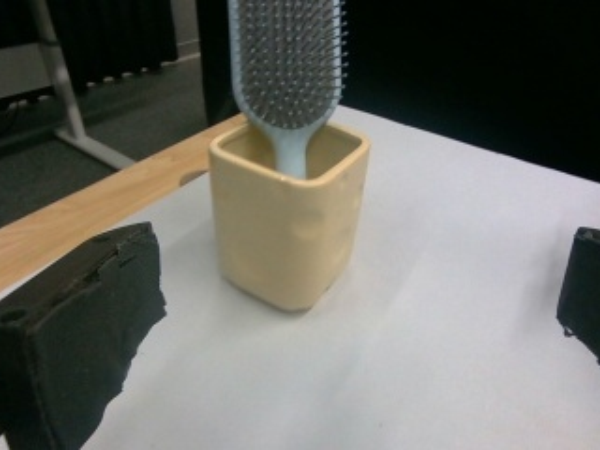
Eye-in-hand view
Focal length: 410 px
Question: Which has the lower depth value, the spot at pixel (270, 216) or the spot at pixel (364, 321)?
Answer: the spot at pixel (270, 216)

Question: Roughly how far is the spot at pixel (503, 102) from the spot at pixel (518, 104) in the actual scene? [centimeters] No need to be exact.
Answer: 2 cm

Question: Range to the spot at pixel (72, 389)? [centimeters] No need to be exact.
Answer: 7 cm

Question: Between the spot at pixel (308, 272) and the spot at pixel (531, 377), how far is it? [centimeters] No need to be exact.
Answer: 16 cm

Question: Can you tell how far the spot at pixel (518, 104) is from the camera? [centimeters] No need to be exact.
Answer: 61 cm

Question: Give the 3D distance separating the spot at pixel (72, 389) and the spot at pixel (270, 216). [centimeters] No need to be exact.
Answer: 18 cm

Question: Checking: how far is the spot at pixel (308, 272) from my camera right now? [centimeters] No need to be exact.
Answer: 26 cm

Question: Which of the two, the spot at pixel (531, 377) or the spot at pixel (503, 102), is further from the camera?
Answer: the spot at pixel (503, 102)

